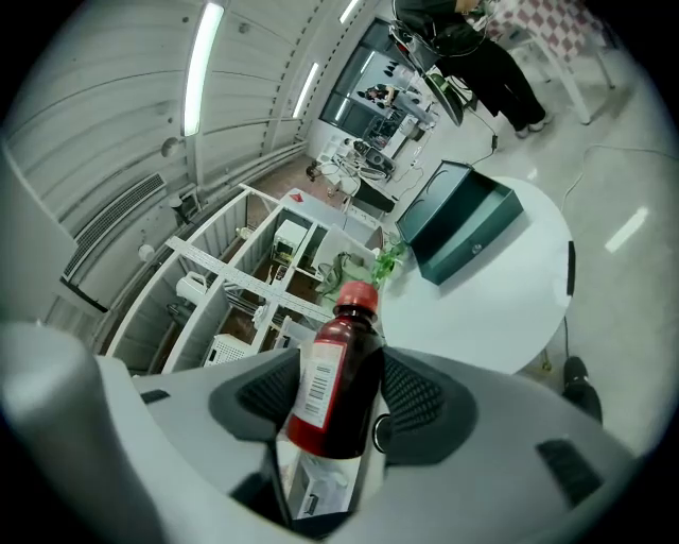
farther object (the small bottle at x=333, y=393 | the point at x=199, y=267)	point at x=199, y=267
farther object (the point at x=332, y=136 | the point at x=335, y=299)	point at x=332, y=136
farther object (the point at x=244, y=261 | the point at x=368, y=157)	point at x=368, y=157
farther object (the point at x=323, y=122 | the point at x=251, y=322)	point at x=323, y=122
